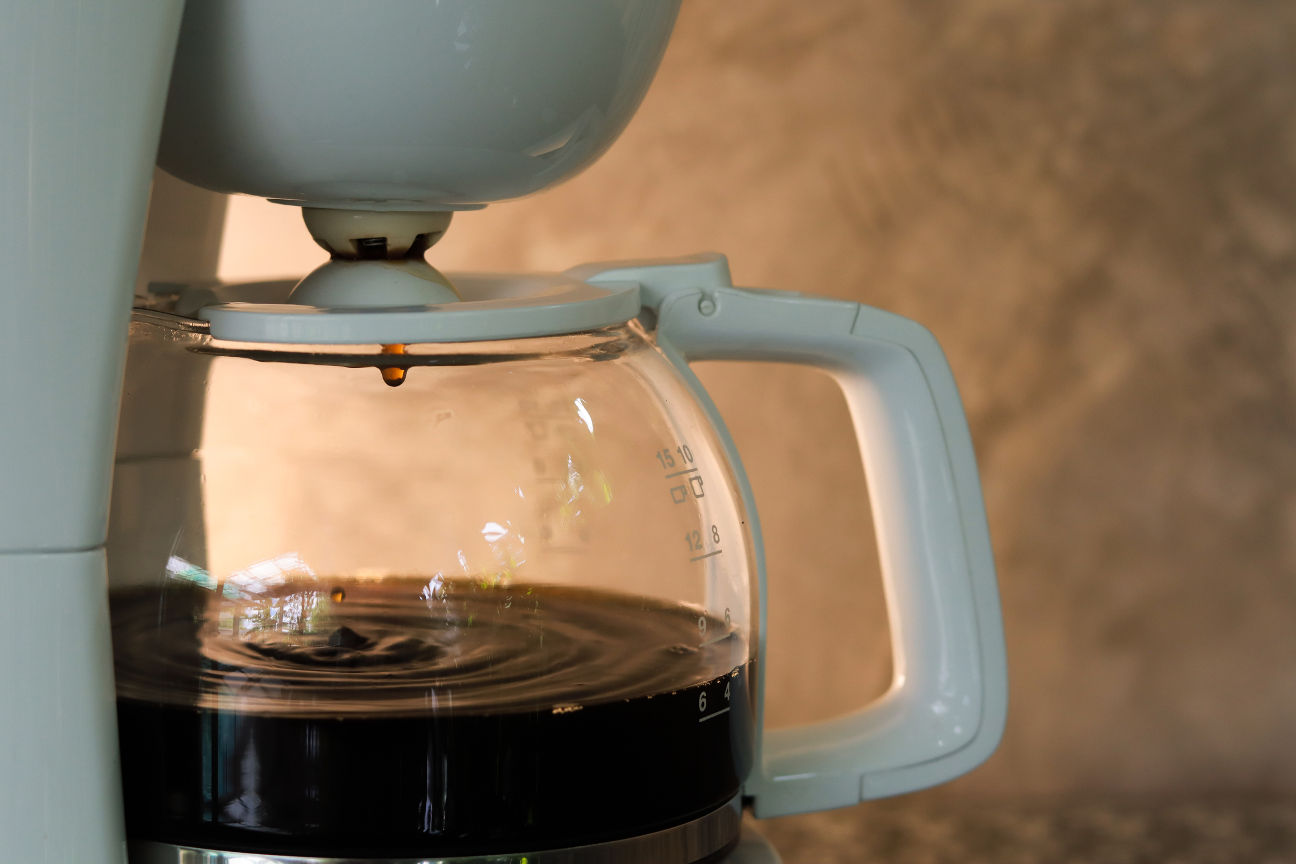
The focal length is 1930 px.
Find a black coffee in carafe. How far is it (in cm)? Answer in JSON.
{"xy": [424, 718], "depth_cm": 38.8}
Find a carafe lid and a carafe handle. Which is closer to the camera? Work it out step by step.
Carafe lid: at (438, 320), depth ≈ 38.9 cm
Carafe handle: at (907, 530), depth ≈ 49.5 cm
Depths: 38.9 < 49.5
Closer to the camera: carafe lid
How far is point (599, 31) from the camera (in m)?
0.378
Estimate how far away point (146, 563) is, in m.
0.407
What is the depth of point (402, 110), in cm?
36.9
